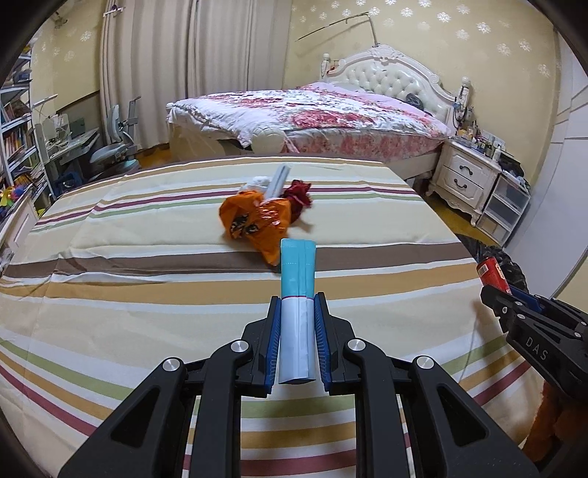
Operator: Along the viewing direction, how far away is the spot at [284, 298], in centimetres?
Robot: 11.8 cm
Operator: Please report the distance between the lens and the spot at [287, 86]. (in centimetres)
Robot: 271.6 cm
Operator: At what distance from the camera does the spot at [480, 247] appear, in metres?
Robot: 0.367 m
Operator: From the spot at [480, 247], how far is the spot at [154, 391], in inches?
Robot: 21.5 in
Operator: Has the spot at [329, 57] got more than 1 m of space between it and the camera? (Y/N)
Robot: Y
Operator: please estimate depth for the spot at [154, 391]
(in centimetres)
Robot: 4.9 cm
